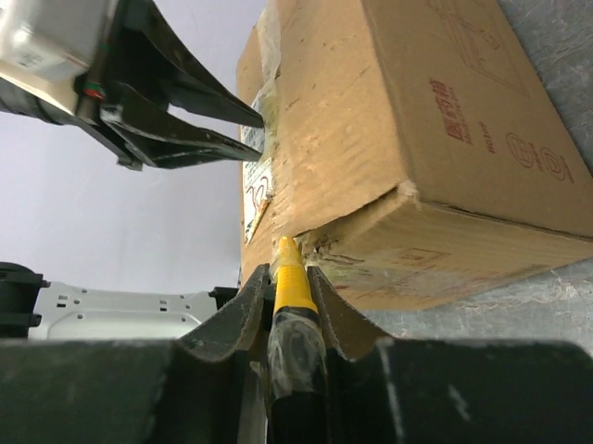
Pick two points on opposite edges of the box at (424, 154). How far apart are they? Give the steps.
True span ≈ 21.5 cm
Edge pixels: (264, 154), (578, 154)
Span in the image = 578 - 264 = 314 px
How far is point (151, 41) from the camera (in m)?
0.204
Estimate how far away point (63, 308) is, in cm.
37.8
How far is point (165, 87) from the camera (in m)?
0.252
